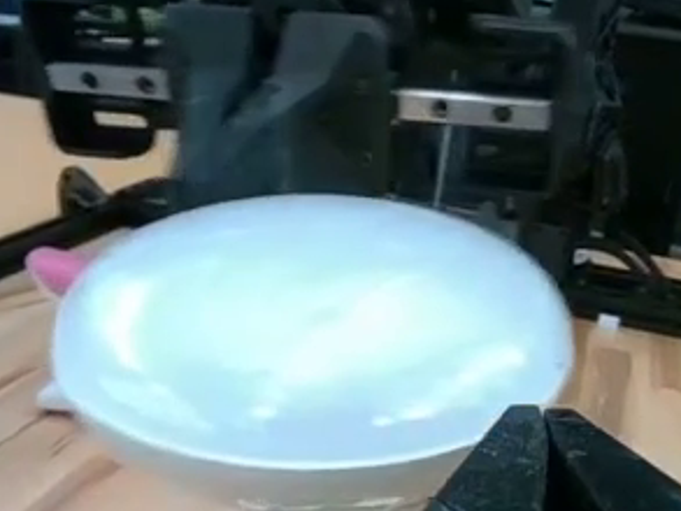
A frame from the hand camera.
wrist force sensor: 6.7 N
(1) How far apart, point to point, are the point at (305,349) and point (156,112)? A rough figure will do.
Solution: 19 cm.
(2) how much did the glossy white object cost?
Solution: Can't tell the price from a photo.
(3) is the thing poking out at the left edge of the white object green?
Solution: No, it's pink.
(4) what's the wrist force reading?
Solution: 6.7 N
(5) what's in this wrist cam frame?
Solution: A big shiny white rounded object on a wood-grain surface, with a bit of pink at its left, black equipment behind it and a dark gripper tip at the lower right.
